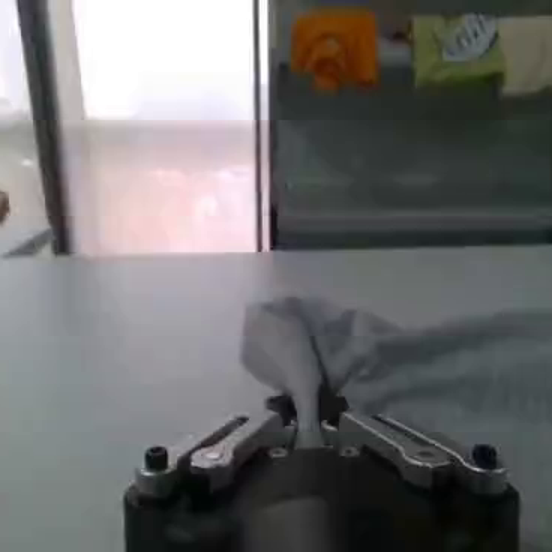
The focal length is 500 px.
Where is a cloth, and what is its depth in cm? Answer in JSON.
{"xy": [335, 54], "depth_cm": 101.4}
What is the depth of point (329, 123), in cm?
142.6
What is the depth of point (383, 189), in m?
1.418
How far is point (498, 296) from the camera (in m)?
0.456
